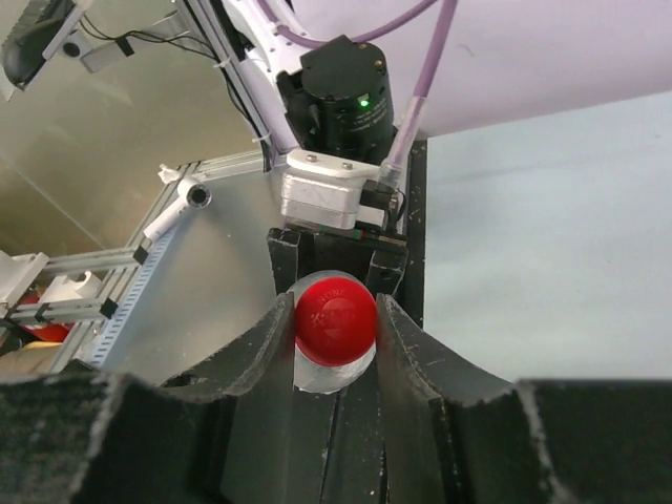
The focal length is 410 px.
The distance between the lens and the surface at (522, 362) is 43.3cm.
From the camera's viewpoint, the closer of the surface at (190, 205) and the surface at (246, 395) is the surface at (246, 395).
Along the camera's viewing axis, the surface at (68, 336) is 71.6cm out.
